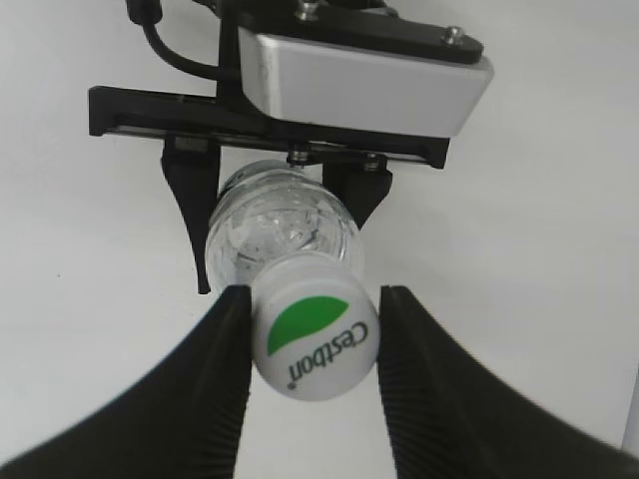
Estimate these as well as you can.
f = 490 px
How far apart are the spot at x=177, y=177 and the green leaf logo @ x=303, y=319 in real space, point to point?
Close to 9.4 centimeters.
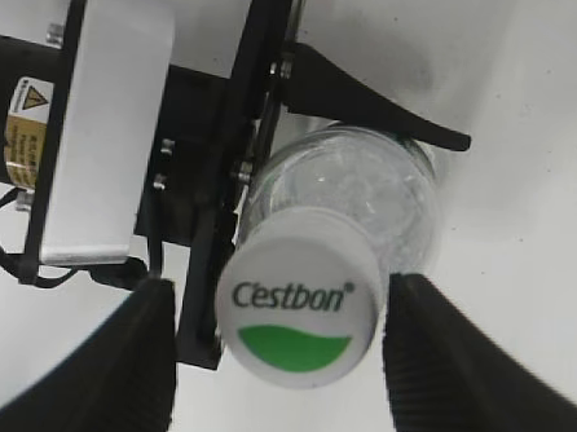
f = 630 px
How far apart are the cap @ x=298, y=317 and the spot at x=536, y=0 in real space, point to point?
Close to 18.0 centimeters.
